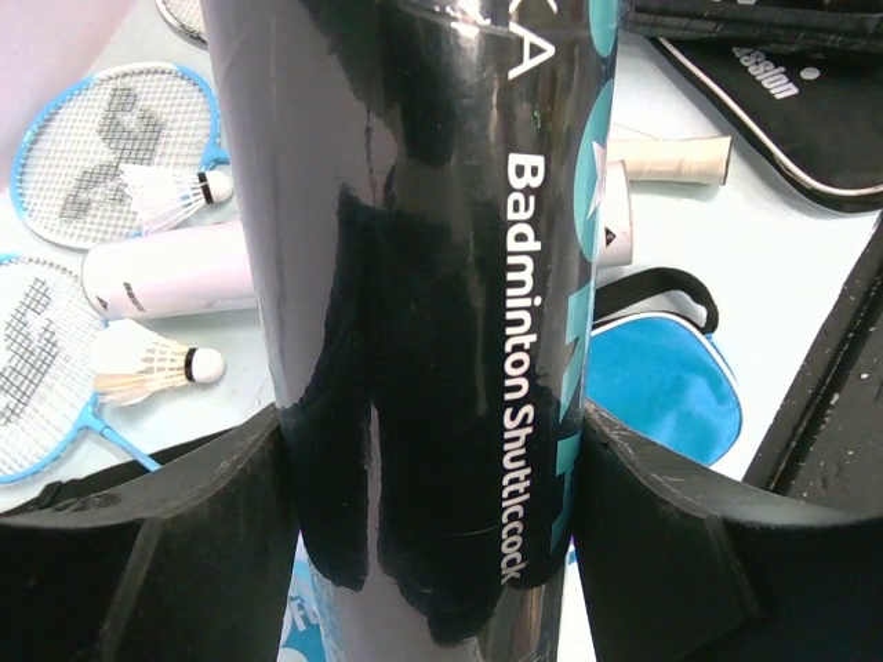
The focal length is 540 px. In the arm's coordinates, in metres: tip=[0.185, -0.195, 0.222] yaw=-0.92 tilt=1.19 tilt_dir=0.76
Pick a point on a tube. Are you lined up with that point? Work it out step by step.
Tube: pixel (418, 144)
Where the gripper would land if lowered straight down: (439, 399)
Gap right in the picture ~ 0.023 m, ignoring height (the point only appears left of the landing spot because of the viewpoint)
Gap up in the picture ~ 0.017 m
Picture right, in the arm's axes = (cos(yaw), sin(yaw)) = (cos(-0.92), sin(-0.92)) = (0.606, -0.796)
Picture up, in the arm's axes = (-sin(yaw), cos(yaw)) = (0.796, 0.606)
Move = gap right * picture right + gap up * picture up = 0.023 * (0.606, -0.796) + 0.017 * (0.796, 0.606) = (0.027, -0.008) m
Target = tip + move = (0.185, -0.195) + (0.027, -0.008) = (0.212, -0.203) m
Length of the move = sqrt(0.027**2 + (-0.008)**2) = 0.028 m
Lined up (within 0.02 m)? 0.028 >= 0.02, so no
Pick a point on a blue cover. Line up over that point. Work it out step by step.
Blue cover: pixel (657, 373)
Where the gripper would land if lowered straight down: (439, 399)
Gap right in the picture ~ 0.077 m
Gap up in the picture ~ 0.043 m
Picture right, in the arm's axes = (cos(yaw), sin(yaw)) = (cos(-0.92), sin(-0.92)) = (0.606, -0.796)
Picture up, in the arm's axes = (-sin(yaw), cos(yaw)) = (0.796, 0.606)
Move = gap right * picture right + gap up * picture up = 0.077 * (0.606, -0.796) + 0.043 * (0.796, 0.606) = (0.081, -0.035) m
Target = tip + move = (0.185, -0.195) + (0.081, -0.035) = (0.266, -0.230) m
Length of the move = sqrt(0.081**2 + (-0.035)**2) = 0.088 m
Lined up before the move (within 0.02 m)? 0.088 >= 0.02, so no
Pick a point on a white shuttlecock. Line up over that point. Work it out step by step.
White shuttlecock: pixel (135, 362)
Where the gripper would land if lowered straight down: (439, 399)
Gap right in the picture ~ -0.279 m
Gap up in the picture ~ 0.071 m
Picture right, in the arm's axes = (cos(yaw), sin(yaw)) = (cos(-0.92), sin(-0.92)) = (0.606, -0.796)
Picture up, in the arm's axes = (-sin(yaw), cos(yaw)) = (0.796, 0.606)
Move = gap right * picture right + gap up * picture up = -0.279 * (0.606, -0.796) + 0.071 * (0.796, 0.606) = (-0.113, 0.265) m
Target = tip + move = (0.185, -0.195) + (-0.113, 0.265) = (0.072, 0.070) m
Length of the move = sqrt((-0.113)**2 + 0.265**2) = 0.288 m
Lined up before the move (within 0.02 m)? 0.288 >= 0.02, so no
